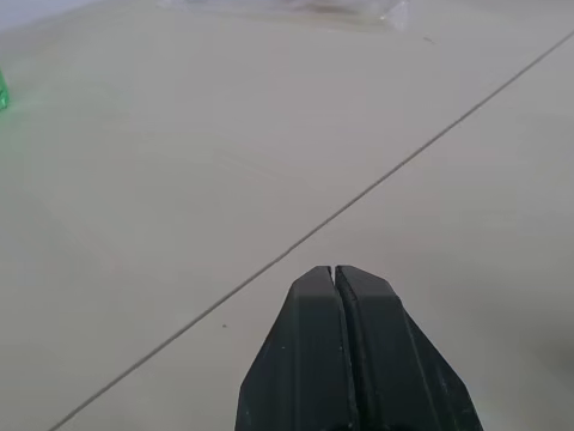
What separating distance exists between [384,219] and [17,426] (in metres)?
0.184

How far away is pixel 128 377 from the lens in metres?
0.185

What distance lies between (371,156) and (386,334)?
0.735 ft

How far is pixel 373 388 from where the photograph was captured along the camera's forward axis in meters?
0.059

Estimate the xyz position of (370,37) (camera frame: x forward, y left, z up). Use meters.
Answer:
(0.411, -0.071, 0.152)

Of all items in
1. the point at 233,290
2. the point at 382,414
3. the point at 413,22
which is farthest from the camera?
the point at 413,22

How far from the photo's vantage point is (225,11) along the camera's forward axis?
465 mm

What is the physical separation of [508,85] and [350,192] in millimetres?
171

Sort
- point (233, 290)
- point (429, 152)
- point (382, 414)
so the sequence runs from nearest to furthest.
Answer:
point (382, 414), point (233, 290), point (429, 152)

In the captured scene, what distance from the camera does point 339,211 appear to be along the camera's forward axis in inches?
9.80

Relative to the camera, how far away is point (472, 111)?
1.055 ft

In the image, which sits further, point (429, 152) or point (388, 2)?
point (388, 2)

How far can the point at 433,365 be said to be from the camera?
65mm

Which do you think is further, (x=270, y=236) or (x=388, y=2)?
(x=388, y=2)

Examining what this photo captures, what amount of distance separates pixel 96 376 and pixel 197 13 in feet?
1.249

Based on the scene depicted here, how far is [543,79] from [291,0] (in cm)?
23.7

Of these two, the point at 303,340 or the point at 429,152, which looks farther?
the point at 429,152

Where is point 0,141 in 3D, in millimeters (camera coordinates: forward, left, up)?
(322, 195, 50)

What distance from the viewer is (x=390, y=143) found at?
29.3cm

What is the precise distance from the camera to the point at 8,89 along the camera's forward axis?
1.228ft

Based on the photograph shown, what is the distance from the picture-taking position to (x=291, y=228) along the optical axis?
0.241 m

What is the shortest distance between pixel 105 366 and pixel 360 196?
0.152 m

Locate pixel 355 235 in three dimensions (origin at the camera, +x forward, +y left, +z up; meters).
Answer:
(0.235, -0.034, -0.010)
